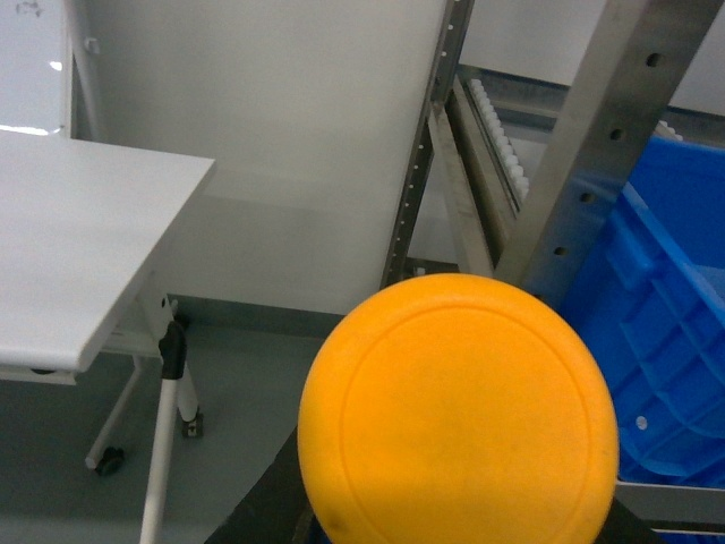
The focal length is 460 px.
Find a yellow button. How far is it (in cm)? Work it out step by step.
Location: (458, 410)
Edge pixels: (299, 408), (613, 408)
Size in the image = 613 - 299 = 314 px
Actual size ≈ 4.6 cm
Depth = focal length * actual size / size in the image = 460 * 4.6 / 314 = 6.7 cm
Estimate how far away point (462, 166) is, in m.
0.77
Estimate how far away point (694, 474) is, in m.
0.35
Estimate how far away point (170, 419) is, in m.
0.85
